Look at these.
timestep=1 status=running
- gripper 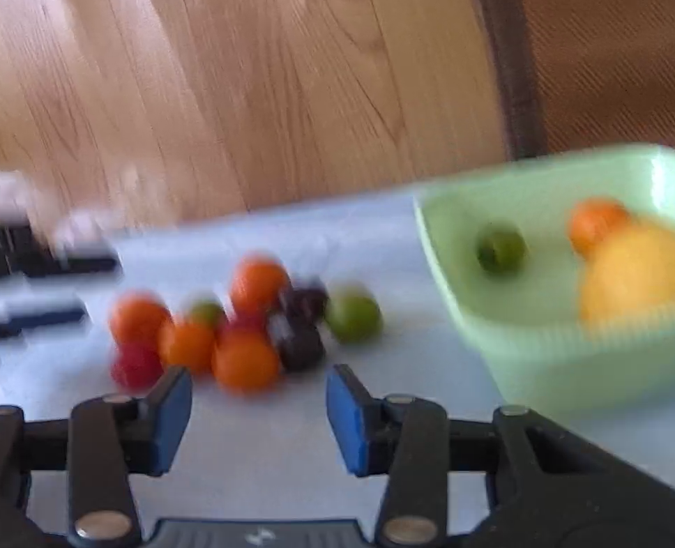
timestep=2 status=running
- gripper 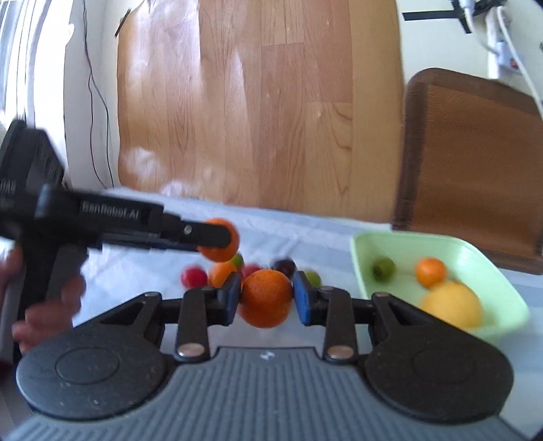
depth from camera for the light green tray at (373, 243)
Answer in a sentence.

The light green tray at (373, 243) lies at roughly 27.8 cm from the camera.

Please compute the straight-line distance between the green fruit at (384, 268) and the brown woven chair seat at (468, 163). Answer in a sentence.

Measured point to point, the green fruit at (384, 268) and the brown woven chair seat at (468, 163) are 26.8 cm apart.

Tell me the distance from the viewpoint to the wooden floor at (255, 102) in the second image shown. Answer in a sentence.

From the lens, the wooden floor at (255, 102) in the second image shown is about 46.9 cm away.

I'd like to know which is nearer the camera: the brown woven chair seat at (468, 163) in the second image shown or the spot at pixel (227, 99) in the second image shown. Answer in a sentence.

Of the brown woven chair seat at (468, 163) in the second image shown and the spot at pixel (227, 99) in the second image shown, the lower depth value goes to the brown woven chair seat at (468, 163) in the second image shown.

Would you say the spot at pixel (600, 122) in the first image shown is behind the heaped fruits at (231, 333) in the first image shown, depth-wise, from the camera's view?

Yes.

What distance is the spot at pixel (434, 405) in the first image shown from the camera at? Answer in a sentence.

The distance from the camera to the spot at pixel (434, 405) in the first image shown is 9.9 cm.

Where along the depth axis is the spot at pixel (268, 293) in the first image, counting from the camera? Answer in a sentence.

Along the camera's viewing axis, the spot at pixel (268, 293) in the first image is 29.5 cm out.

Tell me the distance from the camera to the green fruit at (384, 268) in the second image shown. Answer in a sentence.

The estimated depth of the green fruit at (384, 268) in the second image shown from the camera is 25.5 cm.

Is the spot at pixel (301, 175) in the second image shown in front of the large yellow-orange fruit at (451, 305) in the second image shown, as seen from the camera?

No.

